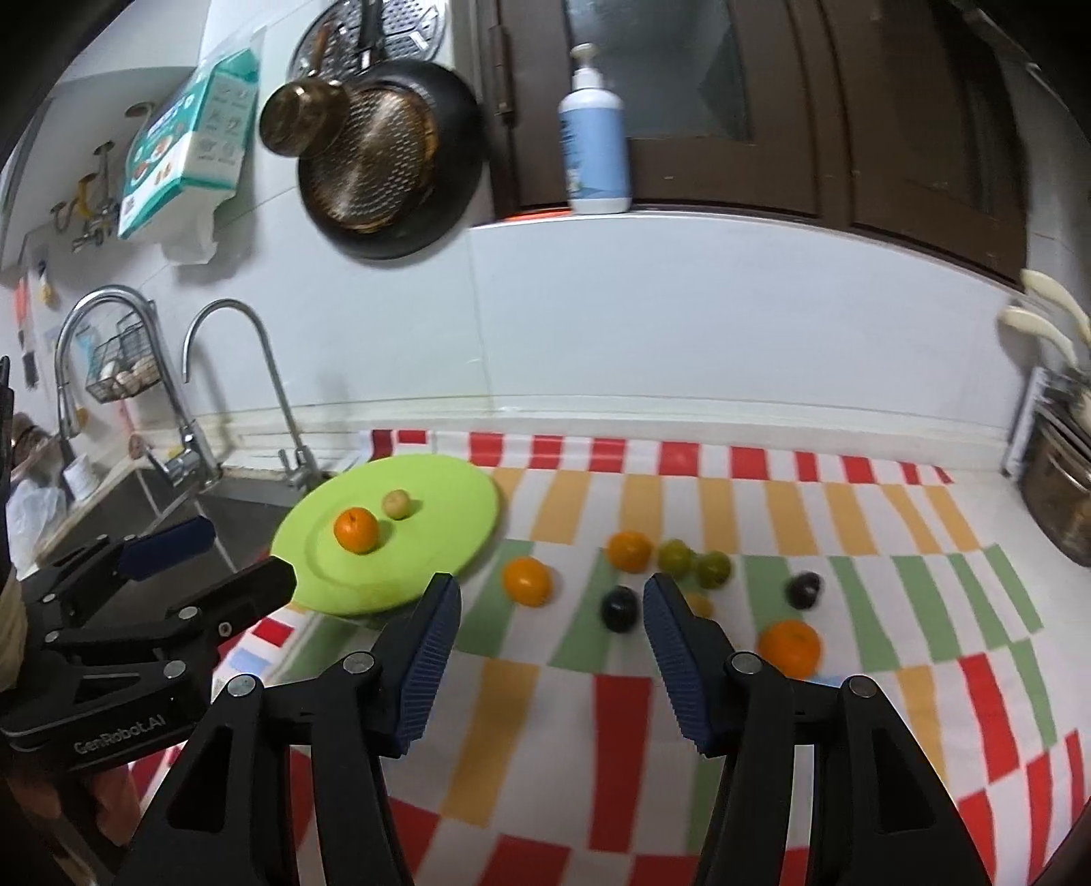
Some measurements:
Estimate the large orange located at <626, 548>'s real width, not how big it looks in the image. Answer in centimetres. around 3.2 centimeters
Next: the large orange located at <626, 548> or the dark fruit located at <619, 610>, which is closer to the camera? the dark fruit
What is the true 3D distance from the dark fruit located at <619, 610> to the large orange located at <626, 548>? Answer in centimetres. around 5.6 centimeters
